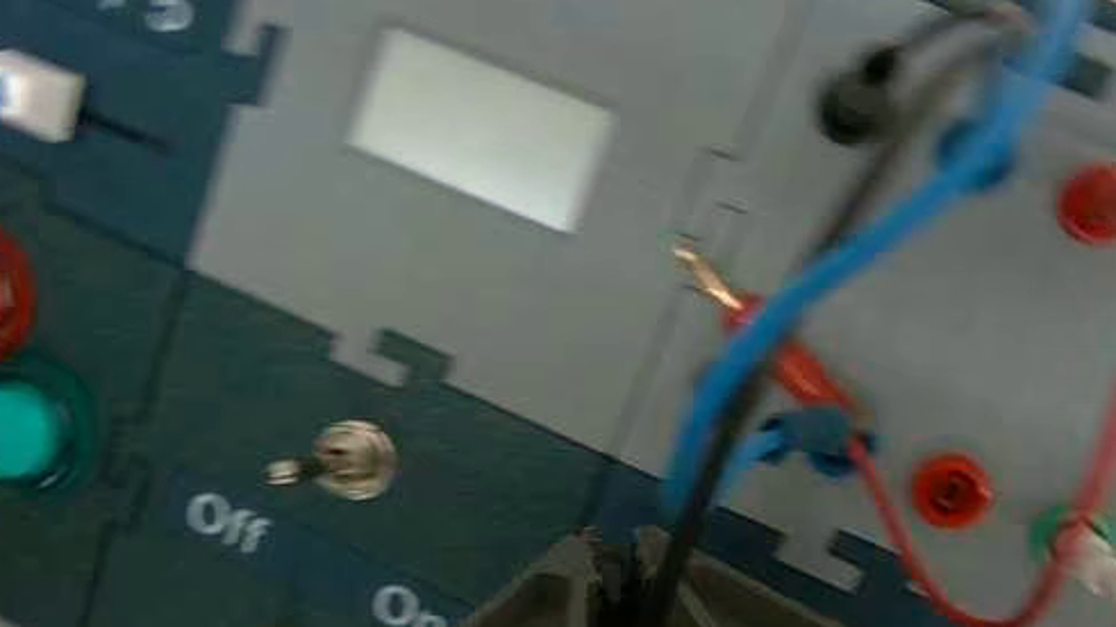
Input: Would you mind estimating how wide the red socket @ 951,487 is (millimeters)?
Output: 14mm
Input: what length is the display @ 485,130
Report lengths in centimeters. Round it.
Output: 5cm
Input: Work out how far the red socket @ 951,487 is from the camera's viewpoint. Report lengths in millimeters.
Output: 180mm
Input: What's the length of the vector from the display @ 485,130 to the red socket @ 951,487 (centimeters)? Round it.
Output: 11cm
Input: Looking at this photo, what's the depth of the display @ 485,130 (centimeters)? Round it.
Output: 19cm
